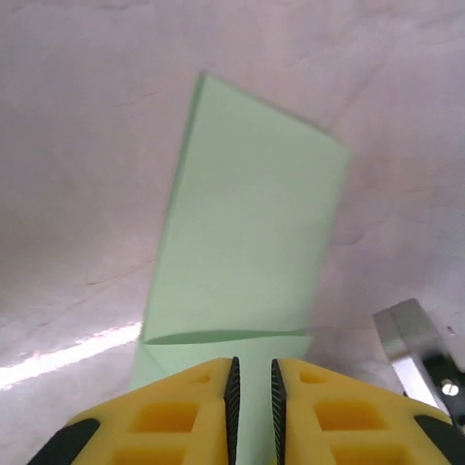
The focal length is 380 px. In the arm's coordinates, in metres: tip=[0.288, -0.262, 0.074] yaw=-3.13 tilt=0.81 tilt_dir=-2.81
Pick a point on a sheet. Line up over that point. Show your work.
Sheet: at (249, 242)
Spot straight below the gripper: (134, 307)
Gap right in the image ~ 0.055 m
Gap up in the image ~ 0.013 m
Image right, in the arm's axes = (cos(yaw), sin(yaw)) = (cos(-3.13), sin(-3.13)) = (-1.000, -0.012)
Image up, in the arm's axes = (-sin(yaw), cos(yaw)) = (0.012, -1.000)
Move = gap right * image right + gap up * image up = 0.055 * (-1.000, -0.012) + 0.013 * (0.012, -1.000) = (-0.055, -0.014) m
Target = tip + move = (0.288, -0.262) + (-0.055, -0.014) = (0.233, -0.276) m
Length of the move = sqrt((-0.055)**2 + (-0.014)**2) = 0.057 m
Lined up to begin with (within 0.02 m)? 0.057 >= 0.02, so no
